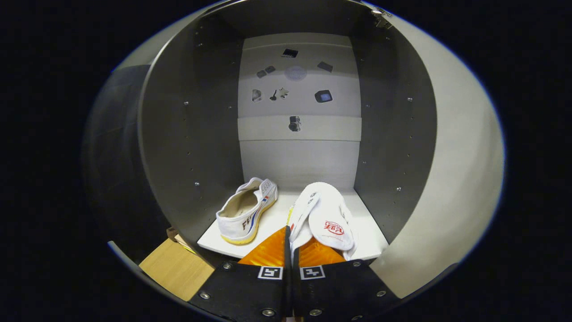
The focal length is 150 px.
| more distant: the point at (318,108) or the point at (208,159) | point at (318,108) |
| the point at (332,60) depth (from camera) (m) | 0.308 |
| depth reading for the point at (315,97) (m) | 0.353 |
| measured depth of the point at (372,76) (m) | 0.235 |
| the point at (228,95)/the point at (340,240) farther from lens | point at (228,95) |
